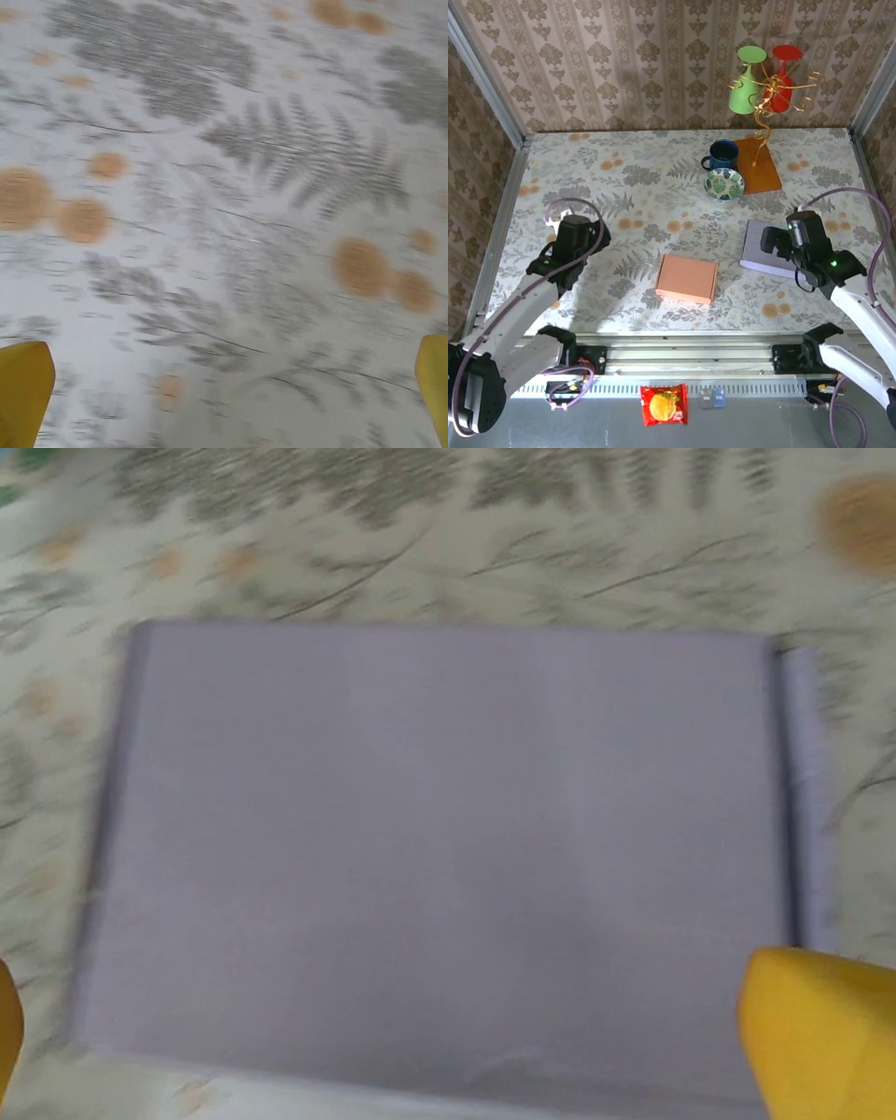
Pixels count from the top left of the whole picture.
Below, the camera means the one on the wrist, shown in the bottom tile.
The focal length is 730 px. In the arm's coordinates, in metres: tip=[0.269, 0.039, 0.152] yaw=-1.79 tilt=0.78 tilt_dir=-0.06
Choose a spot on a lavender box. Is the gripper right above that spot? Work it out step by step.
Lavender box: pixel (450, 847)
Where the gripper would land: (439, 977)
Offset right in the picture ≈ 0.005 m
Offset up in the picture ≈ 0.034 m
Picture right, in the arm's axes = (cos(yaw), sin(yaw)) = (cos(-1.79), sin(-1.79)) = (-0.217, -0.976)
Picture up, in the arm's axes = (-sin(yaw), cos(yaw)) = (0.976, -0.217)
Move = offset right · picture right + offset up · picture up = 0.005 · (-0.217, -0.976) + 0.034 · (0.976, -0.217) = (0.032, -0.012) m
New position = tip + move = (0.269, 0.039) + (0.032, -0.012) = (0.301, 0.027) m
Length of the move = √(0.032² + (-0.012)²) = 0.034 m
Lined up (within 0.02 m)? 0.034 ≥ 0.02, so no
